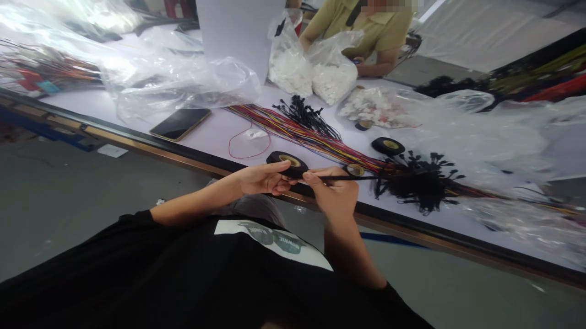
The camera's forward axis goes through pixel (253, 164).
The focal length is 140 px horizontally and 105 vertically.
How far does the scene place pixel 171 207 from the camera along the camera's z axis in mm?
239

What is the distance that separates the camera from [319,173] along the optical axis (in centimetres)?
21.2

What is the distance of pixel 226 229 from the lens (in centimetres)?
19.0

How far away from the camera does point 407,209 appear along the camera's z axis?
327 millimetres

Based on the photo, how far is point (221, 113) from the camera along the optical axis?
0.421 meters

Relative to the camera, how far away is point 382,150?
16.81 inches

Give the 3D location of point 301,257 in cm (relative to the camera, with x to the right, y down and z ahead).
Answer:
(6.3, 16.3, 19.1)

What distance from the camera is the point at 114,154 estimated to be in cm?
105.3

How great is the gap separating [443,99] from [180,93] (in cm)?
72.3

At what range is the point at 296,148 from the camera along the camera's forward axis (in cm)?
37.7

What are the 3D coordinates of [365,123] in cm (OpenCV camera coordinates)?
(36.0, -16.9, 46.7)

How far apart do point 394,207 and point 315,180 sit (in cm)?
26.6

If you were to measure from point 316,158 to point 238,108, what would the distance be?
0.300 meters

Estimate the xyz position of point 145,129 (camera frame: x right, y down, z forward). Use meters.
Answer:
(-0.254, -0.105, 0.340)

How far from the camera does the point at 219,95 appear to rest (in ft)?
1.361
